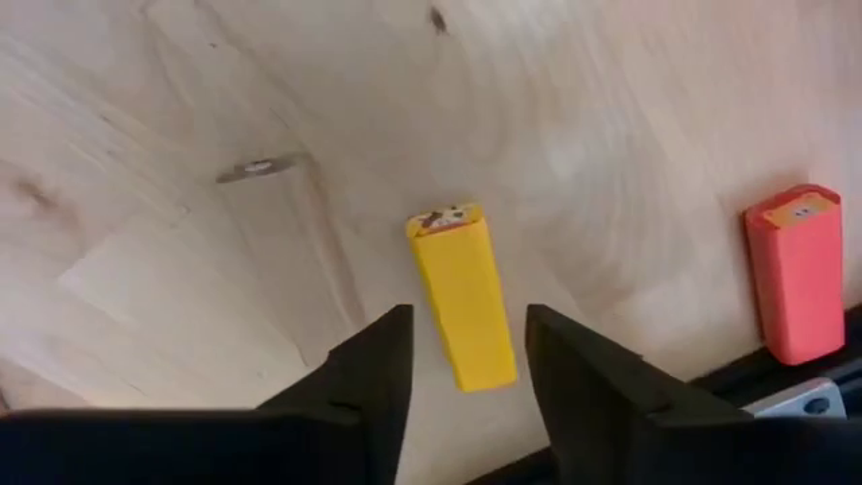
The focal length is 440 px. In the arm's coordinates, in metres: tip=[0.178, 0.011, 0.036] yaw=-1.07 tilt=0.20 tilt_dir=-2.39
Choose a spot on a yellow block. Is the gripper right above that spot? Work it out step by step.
Yellow block: at (463, 297)
Where the gripper would land: (464, 259)
Gap right in the picture ≈ 0.000 m
Gap up in the picture ≈ -0.014 m
Picture right, in the arm's axes = (cos(yaw), sin(yaw)) = (cos(-1.07), sin(-1.07)) = (0.480, -0.877)
Picture up, in the arm's axes = (-sin(yaw), cos(yaw)) = (0.877, 0.480)
Move = gap right × picture right + gap up × picture up = 0.000 × (0.480, -0.877) + (-0.014) × (0.877, 0.480) = (-0.012, -0.007) m
Target = tip + move = (0.178, 0.011) + (-0.012, -0.007) = (0.166, 0.004) m
Distance to move = √((-0.012)² + (-0.007)²) = 0.014 m
Lined up (within 0.02 m)? 0.014 < 0.02, so yes
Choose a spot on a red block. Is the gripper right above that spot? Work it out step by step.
Red block: at (795, 270)
Where the gripper would land: (464, 259)
Gap right in the picture ≈ 0.116 m
Gap up in the picture ≈ -0.011 m
Picture right, in the arm's axes = (cos(yaw), sin(yaw)) = (cos(-1.07), sin(-1.07)) = (0.480, -0.877)
Picture up, in the arm's axes = (-sin(yaw), cos(yaw)) = (0.877, 0.480)
Move = gap right × picture right + gap up × picture up = 0.116 × (0.480, -0.877) + (-0.011) × (0.877, 0.480) = (0.046, -0.107) m
Target = tip + move = (0.178, 0.011) + (0.046, -0.107) = (0.224, -0.096) m
Distance to move = √(0.046² + (-0.107)²) = 0.116 m
Lined up (within 0.02 m)? 0.116 ≥ 0.02, so no
